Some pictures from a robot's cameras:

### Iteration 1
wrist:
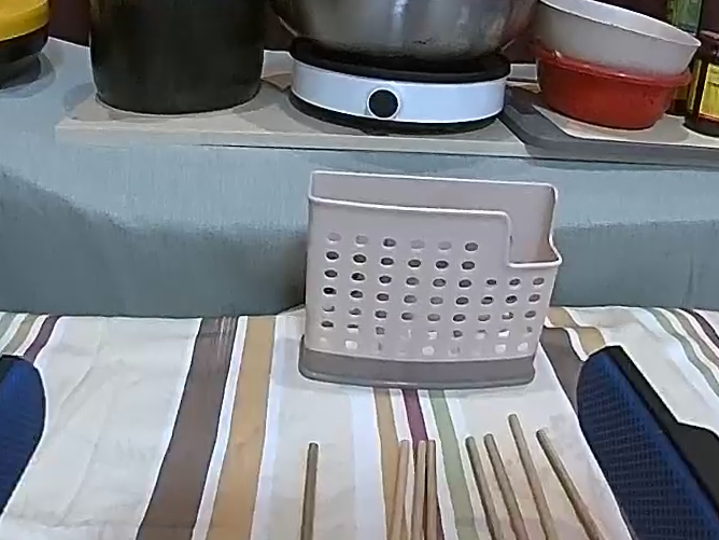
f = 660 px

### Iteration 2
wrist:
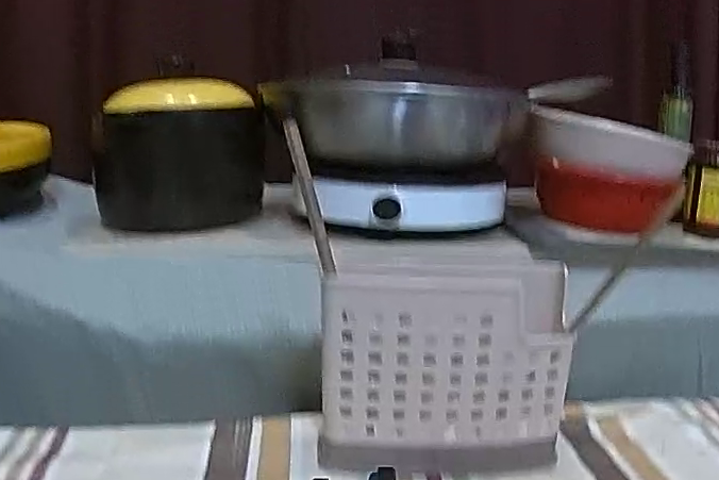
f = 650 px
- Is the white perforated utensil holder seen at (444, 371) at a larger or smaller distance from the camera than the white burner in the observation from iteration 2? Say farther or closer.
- closer
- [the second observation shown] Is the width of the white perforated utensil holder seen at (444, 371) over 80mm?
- yep
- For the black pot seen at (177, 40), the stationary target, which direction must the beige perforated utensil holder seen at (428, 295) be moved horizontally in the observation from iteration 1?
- left
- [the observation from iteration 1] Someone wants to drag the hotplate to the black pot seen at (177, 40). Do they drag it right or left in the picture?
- left
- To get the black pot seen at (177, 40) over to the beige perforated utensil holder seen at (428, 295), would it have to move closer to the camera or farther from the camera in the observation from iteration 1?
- closer
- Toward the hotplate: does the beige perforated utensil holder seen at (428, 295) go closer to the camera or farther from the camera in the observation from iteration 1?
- farther
